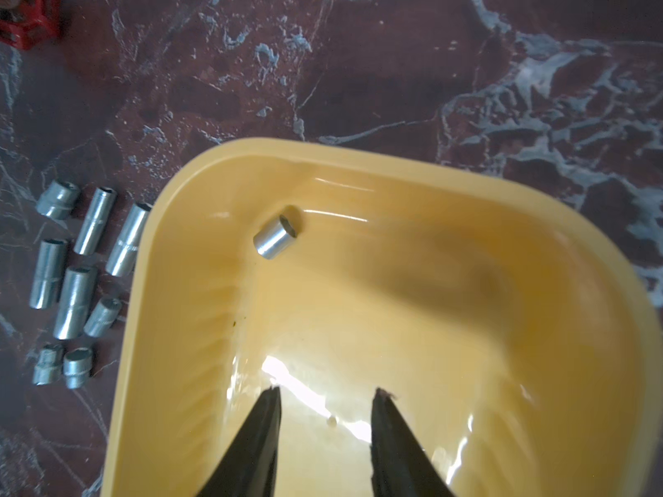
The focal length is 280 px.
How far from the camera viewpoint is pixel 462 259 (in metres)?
0.138

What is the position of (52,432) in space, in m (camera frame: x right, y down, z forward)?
(-0.222, 0.137, 0.217)

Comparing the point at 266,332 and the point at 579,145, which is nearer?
the point at 579,145

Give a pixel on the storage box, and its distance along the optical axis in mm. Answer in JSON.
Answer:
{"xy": [425, 336], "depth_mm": 144}

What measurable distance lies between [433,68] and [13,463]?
418mm

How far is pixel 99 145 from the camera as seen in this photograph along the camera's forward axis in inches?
7.59

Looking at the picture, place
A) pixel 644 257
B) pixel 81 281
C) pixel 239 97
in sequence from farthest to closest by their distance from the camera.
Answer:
pixel 81 281 > pixel 239 97 > pixel 644 257

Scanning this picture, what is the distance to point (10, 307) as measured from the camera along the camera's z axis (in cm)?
22.3

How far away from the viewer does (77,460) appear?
0.693 feet

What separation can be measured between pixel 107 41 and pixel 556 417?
31.1 cm

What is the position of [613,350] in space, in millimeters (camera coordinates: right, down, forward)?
(74, 25, 76)

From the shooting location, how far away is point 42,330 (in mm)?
216

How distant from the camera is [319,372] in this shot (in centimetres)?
15.8

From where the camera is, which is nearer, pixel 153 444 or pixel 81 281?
pixel 153 444

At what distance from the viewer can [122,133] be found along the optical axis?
188mm

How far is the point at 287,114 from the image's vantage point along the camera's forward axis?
6.27 inches

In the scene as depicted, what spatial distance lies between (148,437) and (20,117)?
254mm

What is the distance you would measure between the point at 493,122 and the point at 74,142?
0.275 m
